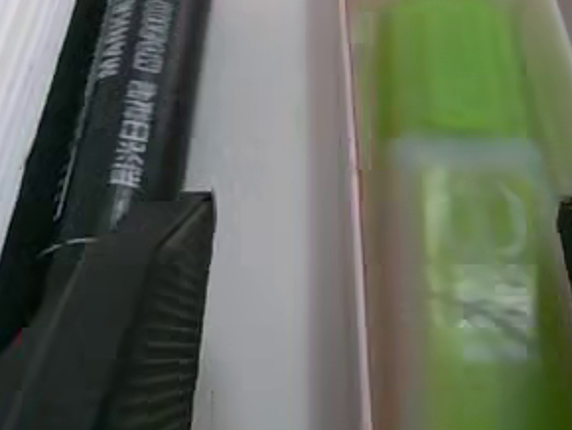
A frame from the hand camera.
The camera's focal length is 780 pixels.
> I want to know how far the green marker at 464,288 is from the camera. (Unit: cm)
9.9
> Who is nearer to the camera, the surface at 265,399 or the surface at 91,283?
surface at 91,283
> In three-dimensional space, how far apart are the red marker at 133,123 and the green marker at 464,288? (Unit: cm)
5.9
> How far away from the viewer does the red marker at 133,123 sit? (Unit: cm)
12.6
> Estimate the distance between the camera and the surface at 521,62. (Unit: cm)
13.3
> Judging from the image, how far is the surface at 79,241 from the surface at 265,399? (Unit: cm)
3.6
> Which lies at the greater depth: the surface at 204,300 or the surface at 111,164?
surface at 111,164
